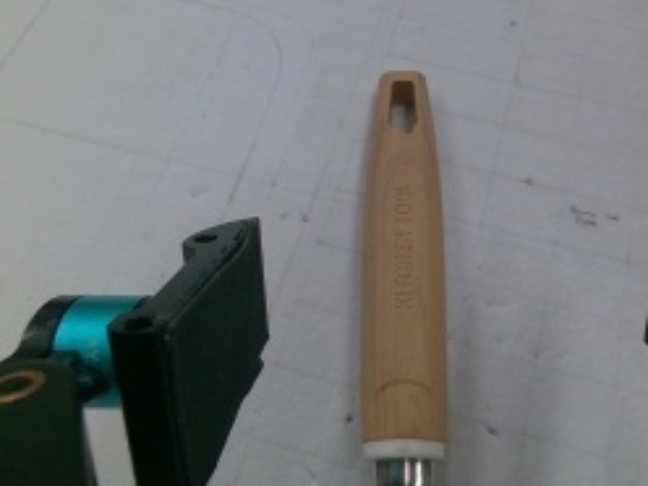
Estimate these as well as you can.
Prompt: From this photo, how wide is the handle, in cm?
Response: 2.2 centimeters

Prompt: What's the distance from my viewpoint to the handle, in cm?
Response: 13.9 centimeters

